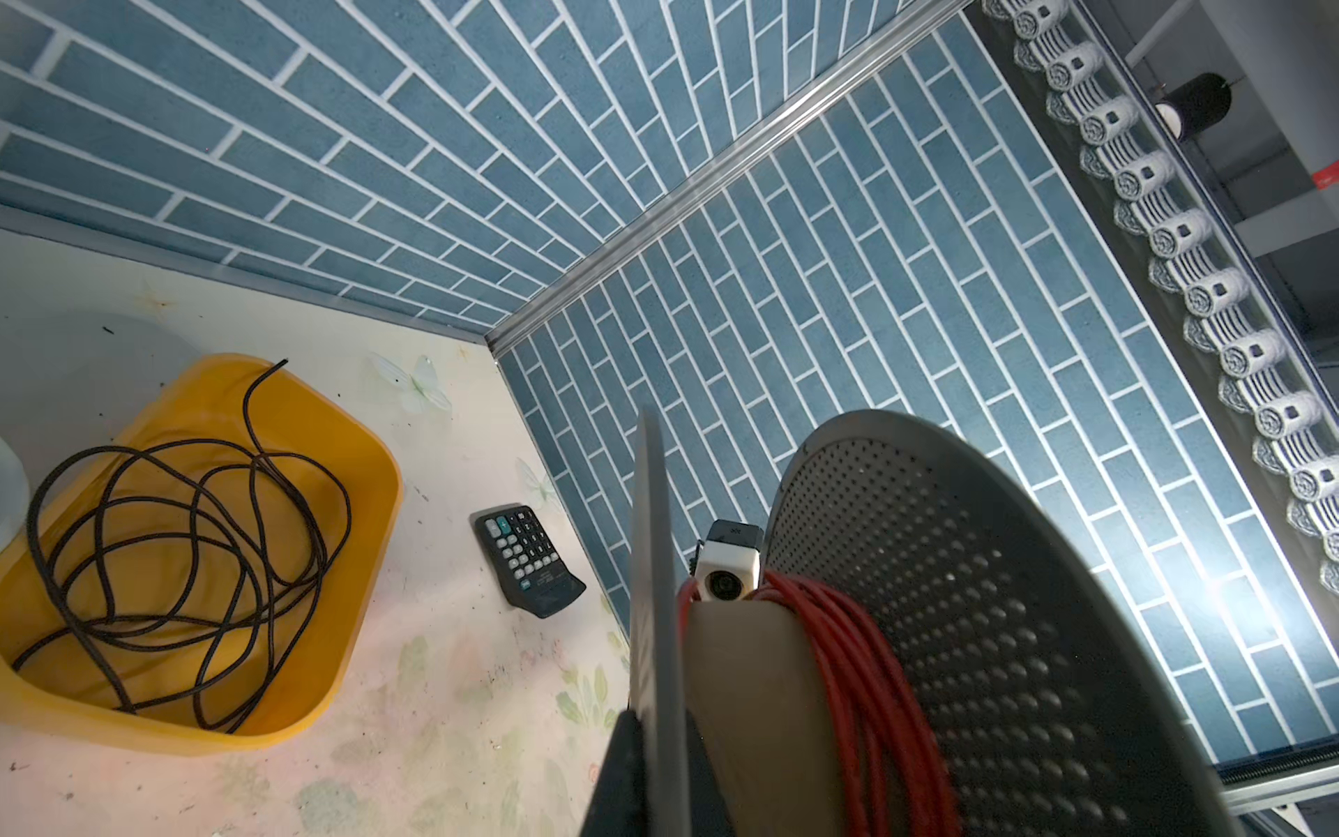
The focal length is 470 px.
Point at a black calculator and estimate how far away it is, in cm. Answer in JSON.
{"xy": [537, 579], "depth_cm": 59.7}
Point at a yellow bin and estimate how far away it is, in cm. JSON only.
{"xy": [323, 437], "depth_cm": 41.3}
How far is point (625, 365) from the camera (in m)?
0.817
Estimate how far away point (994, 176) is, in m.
0.637
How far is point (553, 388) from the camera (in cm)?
86.3
